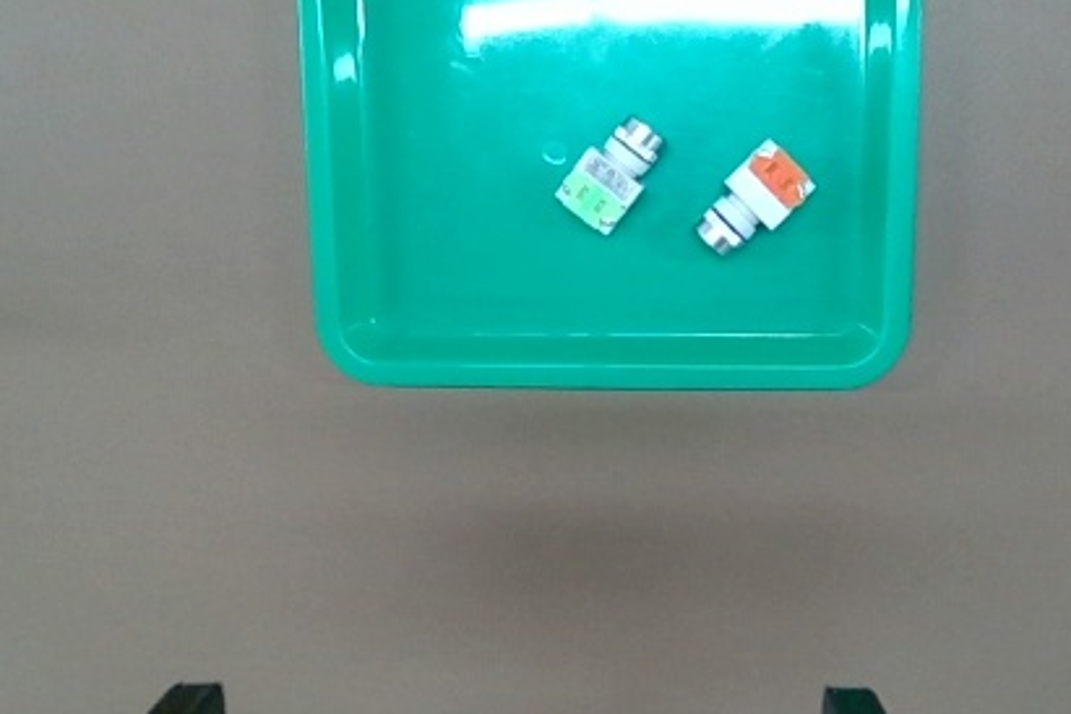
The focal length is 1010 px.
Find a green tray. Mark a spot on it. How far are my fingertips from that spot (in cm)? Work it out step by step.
Where the fingertips would meet: at (528, 710), depth ≈ 16.4 cm
Green tray: at (483, 37), depth ≈ 56.6 cm
Forward = object depth − fingertip depth = 56.6 − 16.4 = 40.2 cm
Right of the fingertips ≈ -5.0 cm
Down from the fingertips ≈ -22.6 cm
Distance = √(forward² + right² + down²) = √(40.2² + (-5.0)² + (-22.6)²) = 46.4 cm
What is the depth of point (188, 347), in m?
0.612
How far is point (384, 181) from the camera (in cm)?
58.5
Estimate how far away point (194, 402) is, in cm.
61.8
